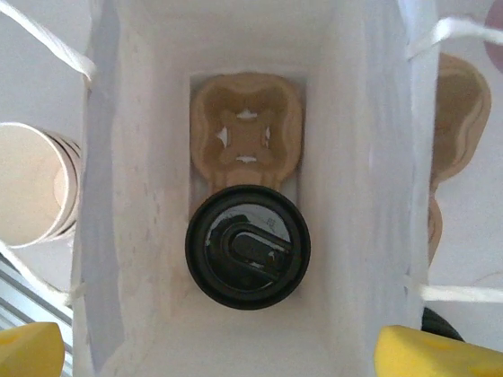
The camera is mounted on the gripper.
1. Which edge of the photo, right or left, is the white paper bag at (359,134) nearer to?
Right.
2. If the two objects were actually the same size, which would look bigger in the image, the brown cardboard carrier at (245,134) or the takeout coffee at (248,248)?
The takeout coffee.
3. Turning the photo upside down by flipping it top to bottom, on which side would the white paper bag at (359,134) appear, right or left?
Right.
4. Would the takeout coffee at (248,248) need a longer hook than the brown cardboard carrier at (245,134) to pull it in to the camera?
No.
